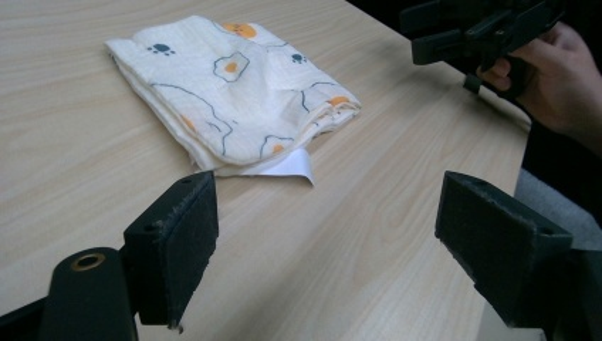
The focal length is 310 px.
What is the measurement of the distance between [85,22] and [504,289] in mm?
315

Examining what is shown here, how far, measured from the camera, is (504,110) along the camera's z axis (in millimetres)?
369

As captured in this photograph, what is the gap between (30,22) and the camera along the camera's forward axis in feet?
0.74

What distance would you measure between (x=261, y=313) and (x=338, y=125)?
0.509 ft

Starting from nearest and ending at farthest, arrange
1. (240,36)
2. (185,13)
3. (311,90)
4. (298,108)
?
(298,108), (311,90), (240,36), (185,13)

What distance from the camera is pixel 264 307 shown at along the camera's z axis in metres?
0.15

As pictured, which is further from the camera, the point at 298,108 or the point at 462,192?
the point at 298,108

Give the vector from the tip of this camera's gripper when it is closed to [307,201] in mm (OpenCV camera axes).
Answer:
(-6, 12, 82)

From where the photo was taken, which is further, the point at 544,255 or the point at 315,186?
the point at 315,186

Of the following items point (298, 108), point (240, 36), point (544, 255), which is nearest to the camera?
point (544, 255)

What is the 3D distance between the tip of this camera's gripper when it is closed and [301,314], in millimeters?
73

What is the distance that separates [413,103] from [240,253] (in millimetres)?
242

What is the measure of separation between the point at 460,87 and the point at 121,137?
0.37 meters

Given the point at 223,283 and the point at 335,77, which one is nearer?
the point at 223,283

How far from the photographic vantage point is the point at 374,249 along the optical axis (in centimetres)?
18.6

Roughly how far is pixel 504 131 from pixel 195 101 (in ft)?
1.05

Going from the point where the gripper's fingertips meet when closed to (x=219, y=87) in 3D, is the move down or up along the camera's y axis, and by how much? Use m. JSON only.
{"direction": "up", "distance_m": 0.066}

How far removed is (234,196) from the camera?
7.14 inches

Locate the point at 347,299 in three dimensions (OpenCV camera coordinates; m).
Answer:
(0.024, 0.067, 0.161)

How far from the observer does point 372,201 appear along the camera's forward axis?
0.21 meters

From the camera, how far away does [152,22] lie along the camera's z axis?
27.3cm

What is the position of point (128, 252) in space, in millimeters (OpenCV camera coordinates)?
(-36, 17, 65)

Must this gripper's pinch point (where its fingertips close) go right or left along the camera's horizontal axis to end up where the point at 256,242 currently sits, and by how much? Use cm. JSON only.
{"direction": "left", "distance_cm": 3.4}

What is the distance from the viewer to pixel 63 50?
0.711 ft

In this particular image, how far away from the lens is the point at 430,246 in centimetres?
20.0

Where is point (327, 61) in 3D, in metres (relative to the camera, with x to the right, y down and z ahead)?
(0.027, -0.113, 0.319)
